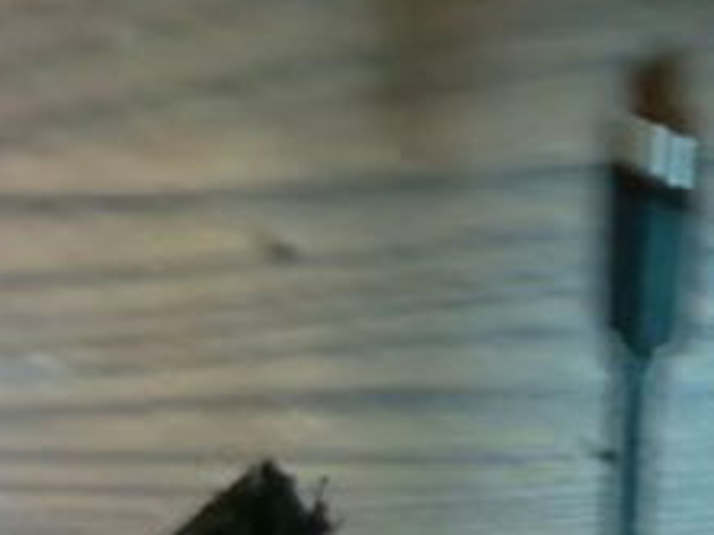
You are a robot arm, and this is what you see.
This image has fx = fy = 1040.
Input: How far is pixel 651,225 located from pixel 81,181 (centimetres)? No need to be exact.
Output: roughly 7 cm
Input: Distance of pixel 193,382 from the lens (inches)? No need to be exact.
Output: That's 6 in.
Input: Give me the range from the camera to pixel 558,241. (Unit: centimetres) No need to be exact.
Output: About 12 cm.
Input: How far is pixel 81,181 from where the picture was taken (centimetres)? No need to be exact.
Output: About 14 cm.
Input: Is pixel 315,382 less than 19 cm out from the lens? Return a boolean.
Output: true
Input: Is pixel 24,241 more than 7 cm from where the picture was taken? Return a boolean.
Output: true
